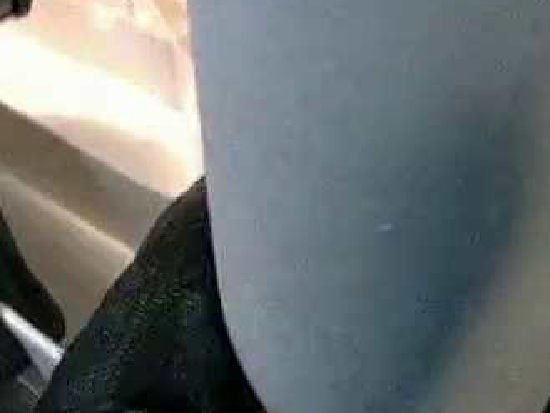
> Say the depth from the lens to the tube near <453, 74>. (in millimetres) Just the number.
44
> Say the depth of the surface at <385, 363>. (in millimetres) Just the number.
62
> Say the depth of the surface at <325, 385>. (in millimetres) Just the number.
67
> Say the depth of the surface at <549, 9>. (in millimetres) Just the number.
41
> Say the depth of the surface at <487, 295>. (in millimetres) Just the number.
57
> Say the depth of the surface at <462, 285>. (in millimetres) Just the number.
55
